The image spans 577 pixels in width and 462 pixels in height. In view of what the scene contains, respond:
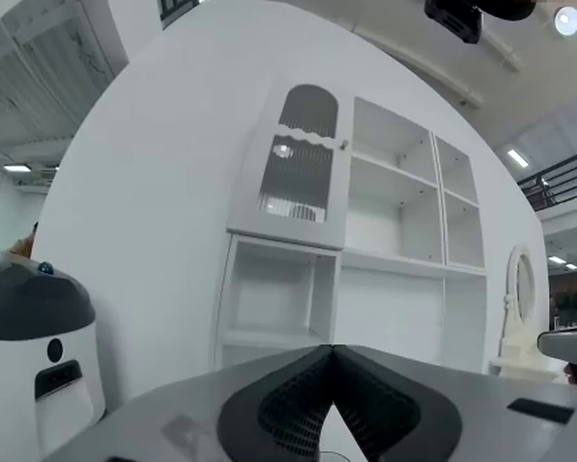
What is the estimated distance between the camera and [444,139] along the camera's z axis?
0.715 meters

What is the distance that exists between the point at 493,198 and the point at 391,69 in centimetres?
128.1

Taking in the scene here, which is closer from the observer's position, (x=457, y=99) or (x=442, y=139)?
(x=442, y=139)

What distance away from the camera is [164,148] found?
79.7 cm

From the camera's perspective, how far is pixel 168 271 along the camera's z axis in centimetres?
67.9

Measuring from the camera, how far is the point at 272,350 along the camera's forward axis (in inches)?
25.37

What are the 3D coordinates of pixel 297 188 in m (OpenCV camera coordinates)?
(0.022, -0.112, 0.520)

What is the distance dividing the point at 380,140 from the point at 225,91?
0.804m

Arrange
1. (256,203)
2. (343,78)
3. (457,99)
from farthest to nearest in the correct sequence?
(457,99) → (343,78) → (256,203)

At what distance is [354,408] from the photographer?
7.3cm

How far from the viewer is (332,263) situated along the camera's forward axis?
0.523 meters

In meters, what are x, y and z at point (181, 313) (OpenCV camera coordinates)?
(-0.384, 0.278, 0.645)

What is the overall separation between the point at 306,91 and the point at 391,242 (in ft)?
2.232

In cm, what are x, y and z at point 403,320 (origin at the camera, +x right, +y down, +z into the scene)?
(48.6, 38.6, 71.4)

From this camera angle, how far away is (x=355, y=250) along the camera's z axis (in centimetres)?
50.6

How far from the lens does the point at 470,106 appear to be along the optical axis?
335.6 cm

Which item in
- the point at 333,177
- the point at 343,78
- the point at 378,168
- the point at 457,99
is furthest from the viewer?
the point at 457,99

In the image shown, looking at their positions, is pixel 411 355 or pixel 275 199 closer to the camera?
pixel 275 199

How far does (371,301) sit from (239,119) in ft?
3.232

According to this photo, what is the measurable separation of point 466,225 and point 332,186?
28.30 inches

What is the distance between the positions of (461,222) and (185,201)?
1.207m

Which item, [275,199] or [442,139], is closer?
[275,199]

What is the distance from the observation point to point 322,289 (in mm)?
567
